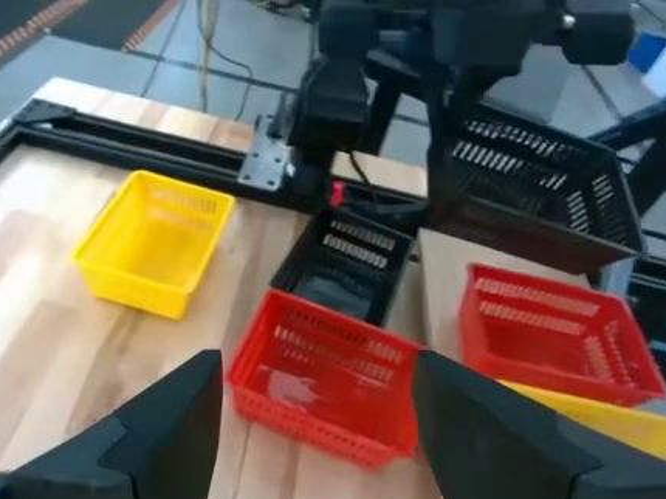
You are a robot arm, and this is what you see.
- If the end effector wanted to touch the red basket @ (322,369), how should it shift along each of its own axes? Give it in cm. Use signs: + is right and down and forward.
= (3.5, 18.3, 32.1)
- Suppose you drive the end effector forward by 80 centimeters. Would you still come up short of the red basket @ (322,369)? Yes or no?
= no
